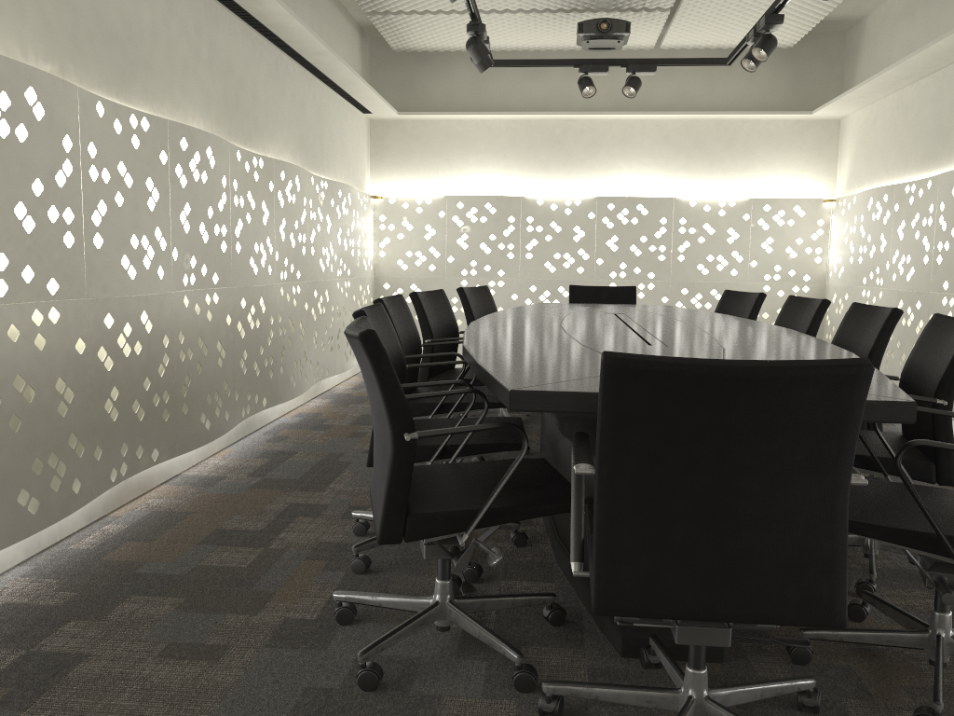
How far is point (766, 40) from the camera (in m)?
3.917
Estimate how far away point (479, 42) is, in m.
4.092
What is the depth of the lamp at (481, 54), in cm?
437.6
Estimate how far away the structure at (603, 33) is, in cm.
522.8
